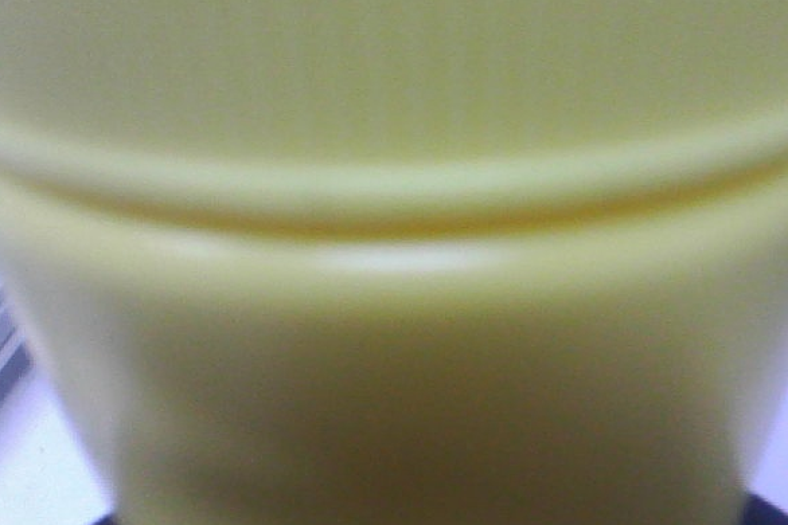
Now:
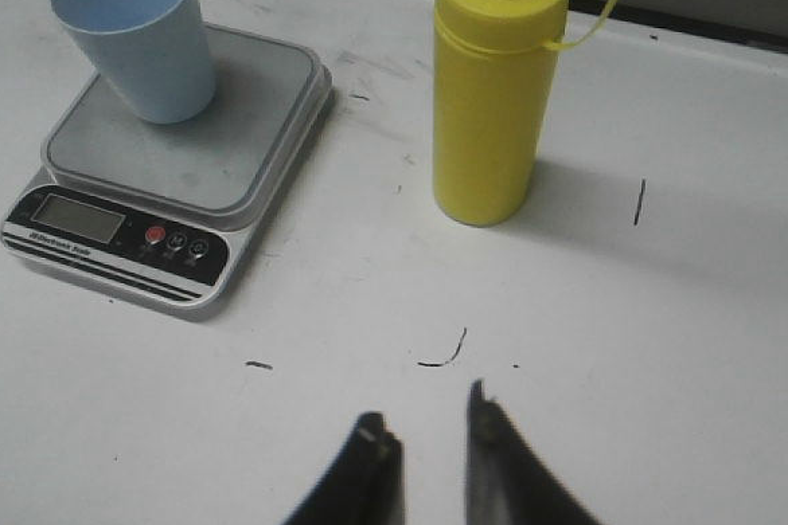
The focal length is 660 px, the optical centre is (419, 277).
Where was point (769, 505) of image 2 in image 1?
out of view
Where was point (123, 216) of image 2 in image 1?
out of view
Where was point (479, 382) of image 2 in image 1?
out of view
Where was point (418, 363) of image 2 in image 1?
out of view
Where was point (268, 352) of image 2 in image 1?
out of view
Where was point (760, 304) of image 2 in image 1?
out of view
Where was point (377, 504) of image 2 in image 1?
on the gripper
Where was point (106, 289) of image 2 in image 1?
out of view
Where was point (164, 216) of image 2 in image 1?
out of view
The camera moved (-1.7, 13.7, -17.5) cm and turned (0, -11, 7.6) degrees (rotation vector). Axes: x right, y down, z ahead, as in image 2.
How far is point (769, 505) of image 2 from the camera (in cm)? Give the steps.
Match in image 1: out of view, so can't triangulate
Depth by eye ≈ 34.2 cm
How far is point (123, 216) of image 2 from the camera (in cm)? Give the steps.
Match in image 1: out of view, so can't triangulate
Depth by eye ≈ 40.3 cm
